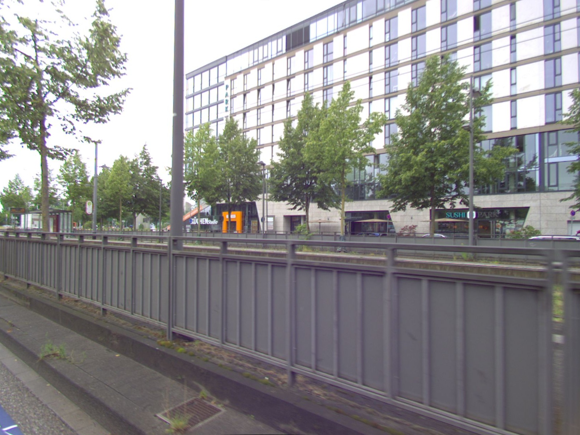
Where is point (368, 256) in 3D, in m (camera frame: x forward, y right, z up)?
(13.96, 2.97, -1.44)

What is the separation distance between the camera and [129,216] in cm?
5715

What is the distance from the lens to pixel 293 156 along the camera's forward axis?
2958cm

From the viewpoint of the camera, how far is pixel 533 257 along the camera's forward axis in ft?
39.7

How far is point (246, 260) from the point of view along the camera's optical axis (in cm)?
1509

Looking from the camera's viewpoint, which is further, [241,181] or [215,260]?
[241,181]

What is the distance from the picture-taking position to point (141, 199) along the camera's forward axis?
4720 cm

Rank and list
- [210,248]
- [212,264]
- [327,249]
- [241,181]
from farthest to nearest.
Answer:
[241,181]
[210,248]
[327,249]
[212,264]

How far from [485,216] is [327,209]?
1549 centimetres

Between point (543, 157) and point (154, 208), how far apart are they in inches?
1721

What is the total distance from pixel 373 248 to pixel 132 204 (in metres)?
45.3

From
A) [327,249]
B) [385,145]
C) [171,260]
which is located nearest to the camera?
[171,260]

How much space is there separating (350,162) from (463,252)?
19.2ft

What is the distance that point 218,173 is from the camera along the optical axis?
69.9 feet

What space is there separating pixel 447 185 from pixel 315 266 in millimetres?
16244

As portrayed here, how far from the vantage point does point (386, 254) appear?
1485 centimetres

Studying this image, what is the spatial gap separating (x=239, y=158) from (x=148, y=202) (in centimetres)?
2647

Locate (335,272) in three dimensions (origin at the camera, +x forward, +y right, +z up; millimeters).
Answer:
(11517, 1427, -1672)

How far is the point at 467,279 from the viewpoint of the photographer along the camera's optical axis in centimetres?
998

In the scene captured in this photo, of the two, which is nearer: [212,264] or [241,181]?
[212,264]

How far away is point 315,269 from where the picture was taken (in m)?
12.0

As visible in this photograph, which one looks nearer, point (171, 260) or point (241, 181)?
point (171, 260)

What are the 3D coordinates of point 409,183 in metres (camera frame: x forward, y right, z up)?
(22.64, 7.25, 2.00)
